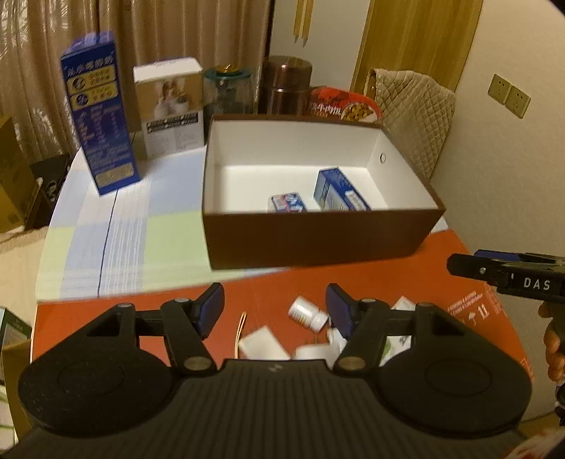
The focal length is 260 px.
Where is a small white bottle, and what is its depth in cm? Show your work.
Pixel: (306, 313)
Opposite edges: (302, 325), (315, 305)
Size in the image = √((315 − 302)² + (325 − 305)²) = 24 px
True size ≈ 3.0 cm
Distance from the camera = focal length × true size ÷ size in the image = 260 × 3.0 ÷ 24 = 32.5 cm
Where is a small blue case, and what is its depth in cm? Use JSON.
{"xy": [288, 203], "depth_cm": 42.3}
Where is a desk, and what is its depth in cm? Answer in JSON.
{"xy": [117, 240], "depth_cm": 37.2}
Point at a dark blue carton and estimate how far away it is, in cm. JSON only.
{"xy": [339, 194], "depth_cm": 40.2}
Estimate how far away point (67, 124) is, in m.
1.096
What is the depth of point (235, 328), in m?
0.315
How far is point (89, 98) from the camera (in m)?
0.294
